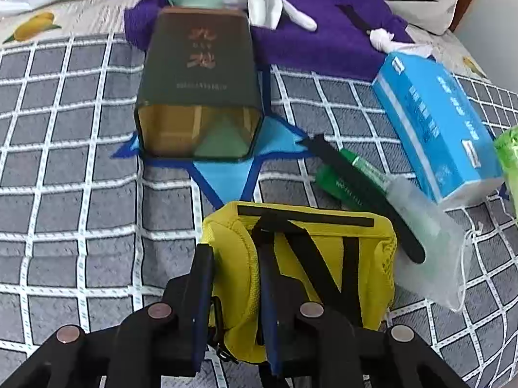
For the dark green box near [198, 106] to get to the blue tissue pack, it must be dragged across the image to the right.
The side of the image the blue tissue pack must move toward to reach the yellow pouch is the left.
The way the dark green box near [198, 106] must go, vertically in the frame, to land at the yellow pouch is down.
